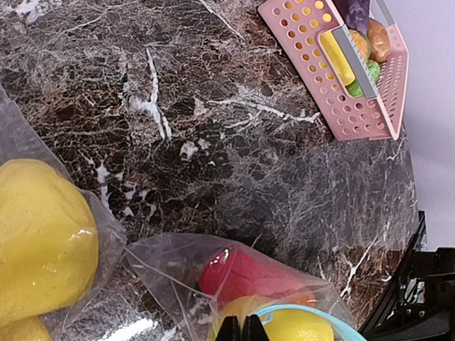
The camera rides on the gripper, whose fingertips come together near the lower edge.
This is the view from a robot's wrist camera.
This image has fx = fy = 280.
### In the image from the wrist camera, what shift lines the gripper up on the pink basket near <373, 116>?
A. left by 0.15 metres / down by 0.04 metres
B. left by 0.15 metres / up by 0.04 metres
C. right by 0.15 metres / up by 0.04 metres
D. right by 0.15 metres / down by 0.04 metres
C

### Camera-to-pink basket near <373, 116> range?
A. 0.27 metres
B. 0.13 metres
A

